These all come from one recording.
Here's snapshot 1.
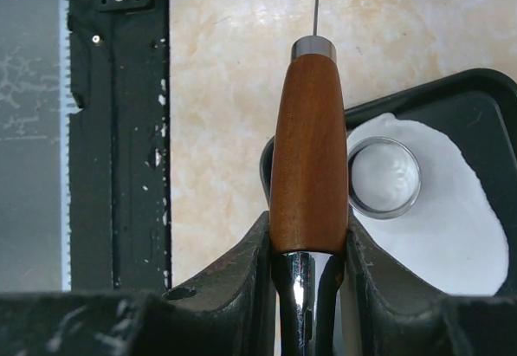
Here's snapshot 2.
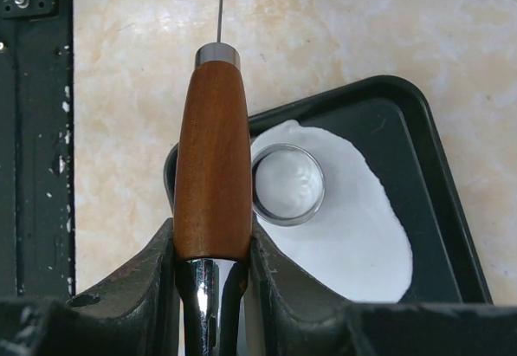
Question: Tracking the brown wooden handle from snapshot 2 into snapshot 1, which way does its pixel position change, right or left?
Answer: right

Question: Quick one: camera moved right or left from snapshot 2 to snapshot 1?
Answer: left

